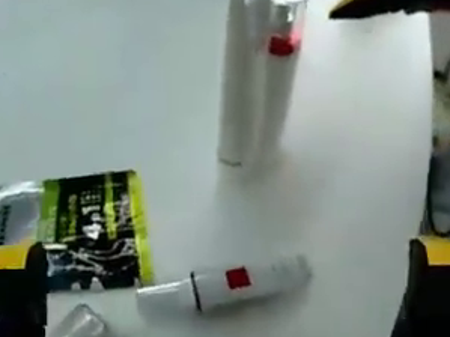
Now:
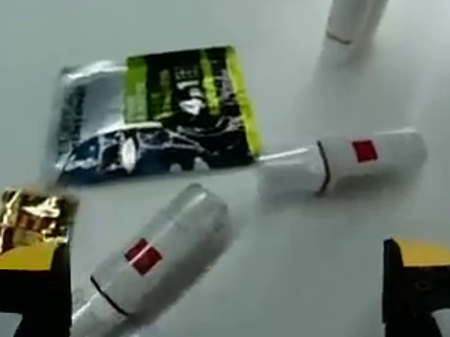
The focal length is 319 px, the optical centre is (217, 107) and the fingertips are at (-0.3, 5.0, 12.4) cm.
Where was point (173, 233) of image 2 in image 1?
out of view
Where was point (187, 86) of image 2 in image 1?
[90, 211]
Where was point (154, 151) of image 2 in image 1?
[59, 271]
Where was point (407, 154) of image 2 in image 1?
[287, 278]
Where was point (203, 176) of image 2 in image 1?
[99, 295]
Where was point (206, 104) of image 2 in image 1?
[105, 229]
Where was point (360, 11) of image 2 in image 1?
[247, 134]
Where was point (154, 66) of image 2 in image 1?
[65, 191]
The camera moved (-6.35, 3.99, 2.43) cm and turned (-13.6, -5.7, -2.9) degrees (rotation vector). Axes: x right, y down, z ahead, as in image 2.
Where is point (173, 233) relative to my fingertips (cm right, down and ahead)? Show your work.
Match in image 1: out of view, so can't triangulate
Estimated depth ≈ 15.6 cm
Right of the camera ≈ -2.3 cm
Down from the camera ≈ 6.6 cm
Offset = (right, down, depth) - fingertips = (-2.3, 6.6, 15.6) - (-0.3, 5.0, 12.4) = (-2.0, 1.6, 3.2) cm
Between the fingers? no
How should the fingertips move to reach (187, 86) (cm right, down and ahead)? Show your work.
Match in image 1: (90, 211)
Lens distortion: too large to triangulate
Estimated depth ≈ 25.3 cm
Right of the camera = (x - centre x) × depth / focal length = (187 - 217) × 25.3 / 319 = -2.4 cm
Down from the camera = (y - centre y) × depth / focal length = (86 - 107) × 25.3 / 319 = -1.7 cm
Offset = (right, down, depth) - fingertips = (-2.4, -1.7, 25.3) - (-0.3, 5.0, 12.4) = (-2.1, -6.7, 12.9) cm
Between the fingers? no
